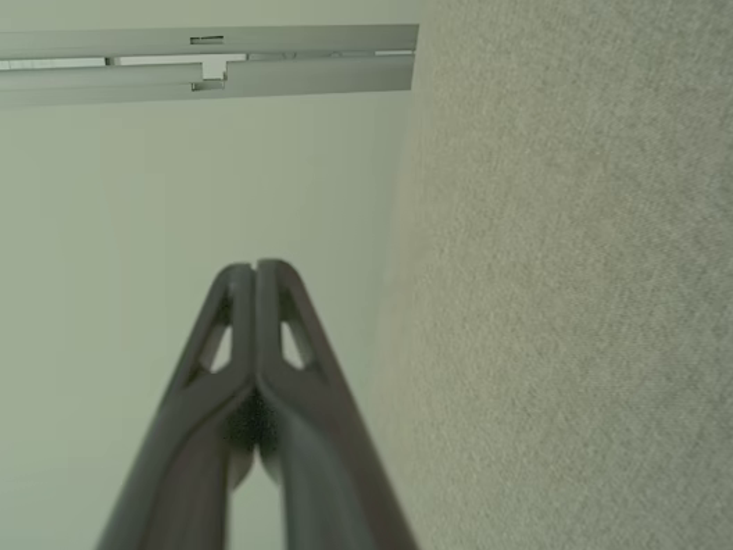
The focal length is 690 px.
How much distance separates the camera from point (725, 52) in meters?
0.171

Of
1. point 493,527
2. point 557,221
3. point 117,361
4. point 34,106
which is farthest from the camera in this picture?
point 117,361

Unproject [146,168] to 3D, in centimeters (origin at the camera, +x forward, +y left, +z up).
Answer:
(67.3, 22.7, 10.9)

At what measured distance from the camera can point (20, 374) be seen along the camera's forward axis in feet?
2.613

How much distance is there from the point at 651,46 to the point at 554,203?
0.213ft

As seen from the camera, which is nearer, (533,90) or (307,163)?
(533,90)

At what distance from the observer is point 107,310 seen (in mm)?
765

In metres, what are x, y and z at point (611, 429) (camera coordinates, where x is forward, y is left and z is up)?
(0.232, -0.074, -0.048)

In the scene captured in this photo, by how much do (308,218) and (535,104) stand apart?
1.678 feet

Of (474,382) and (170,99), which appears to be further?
(170,99)

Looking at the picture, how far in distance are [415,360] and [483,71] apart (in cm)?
18.2

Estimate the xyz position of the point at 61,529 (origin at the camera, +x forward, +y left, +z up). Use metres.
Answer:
(0.991, 0.462, -0.393)

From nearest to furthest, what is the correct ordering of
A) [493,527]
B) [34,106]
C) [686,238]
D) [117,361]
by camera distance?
[686,238], [493,527], [34,106], [117,361]

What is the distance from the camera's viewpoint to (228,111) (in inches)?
25.89

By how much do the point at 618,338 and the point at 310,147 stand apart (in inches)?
20.42

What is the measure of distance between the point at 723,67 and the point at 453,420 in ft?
0.746

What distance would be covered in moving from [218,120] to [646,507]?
1.778ft

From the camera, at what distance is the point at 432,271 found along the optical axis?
0.369 meters

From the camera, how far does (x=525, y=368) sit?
0.920 feet

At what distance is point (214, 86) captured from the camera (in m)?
0.637

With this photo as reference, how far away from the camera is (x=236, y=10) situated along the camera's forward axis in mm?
605

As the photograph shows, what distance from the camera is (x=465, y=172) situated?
0.317 metres

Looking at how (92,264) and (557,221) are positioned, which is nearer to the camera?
(557,221)
